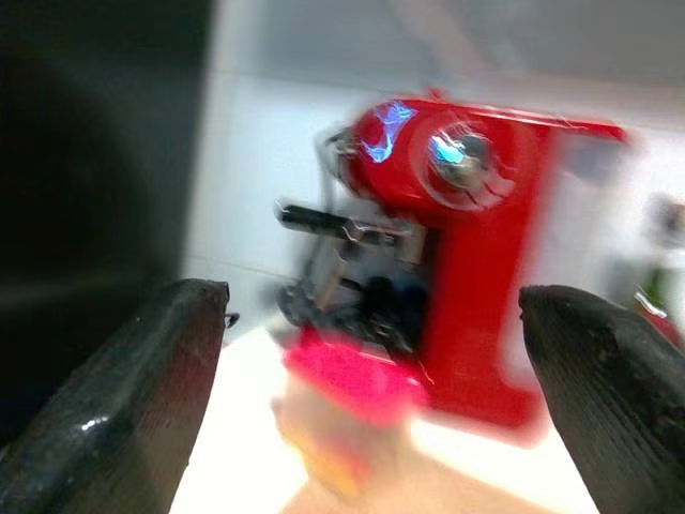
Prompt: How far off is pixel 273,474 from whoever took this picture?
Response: Pixel 273,474 sits about 28.0 cm away.

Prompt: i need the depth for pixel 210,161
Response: Around 68.1 cm.

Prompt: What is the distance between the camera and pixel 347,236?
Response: Approximately 44.0 cm.

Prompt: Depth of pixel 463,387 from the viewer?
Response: I'd estimate 40.0 cm.

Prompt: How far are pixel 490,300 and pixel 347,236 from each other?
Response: I'd say 15.1 cm.

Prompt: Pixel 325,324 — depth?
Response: 47.6 cm, roughly.

